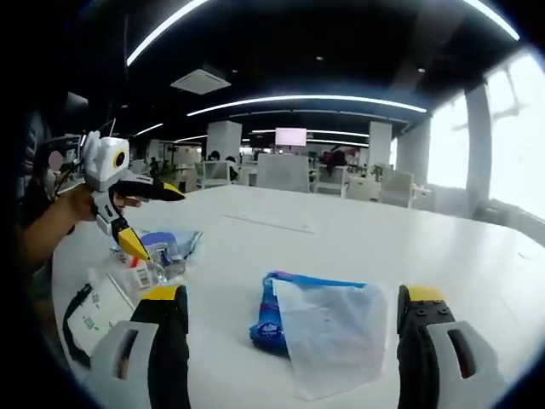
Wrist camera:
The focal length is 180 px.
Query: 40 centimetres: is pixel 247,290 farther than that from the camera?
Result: no
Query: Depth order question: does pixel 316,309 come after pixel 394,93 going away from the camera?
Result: no
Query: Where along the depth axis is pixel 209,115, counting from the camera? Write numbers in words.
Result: four hundred seventy-three centimetres
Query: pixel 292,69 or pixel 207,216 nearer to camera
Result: pixel 207,216
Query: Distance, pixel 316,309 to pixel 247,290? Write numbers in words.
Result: twelve centimetres
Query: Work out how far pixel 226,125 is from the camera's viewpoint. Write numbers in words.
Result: four hundred fifty-nine centimetres
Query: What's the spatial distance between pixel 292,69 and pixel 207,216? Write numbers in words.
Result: three hundred fifty-two centimetres
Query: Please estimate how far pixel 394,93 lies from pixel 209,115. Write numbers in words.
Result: five hundred sixteen centimetres
